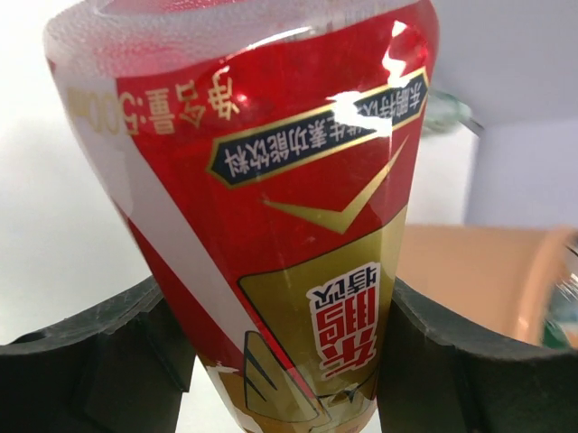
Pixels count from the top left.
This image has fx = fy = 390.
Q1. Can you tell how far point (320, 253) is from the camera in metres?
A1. 0.069m.

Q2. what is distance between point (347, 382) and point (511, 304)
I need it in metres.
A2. 0.314m.

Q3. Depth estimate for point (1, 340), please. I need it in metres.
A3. 0.294m.

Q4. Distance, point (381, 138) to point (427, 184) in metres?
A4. 0.645m.

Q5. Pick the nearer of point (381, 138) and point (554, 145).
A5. Point (381, 138).

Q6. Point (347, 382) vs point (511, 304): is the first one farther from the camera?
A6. No.

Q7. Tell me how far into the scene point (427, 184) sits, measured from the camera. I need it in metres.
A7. 0.665m.

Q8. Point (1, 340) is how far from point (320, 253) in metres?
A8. 0.327m.

